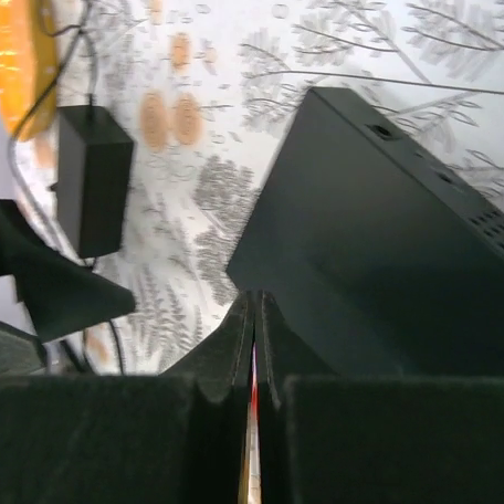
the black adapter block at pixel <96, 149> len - 11.7 centimeters
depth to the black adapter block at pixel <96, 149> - 29.4 centimeters
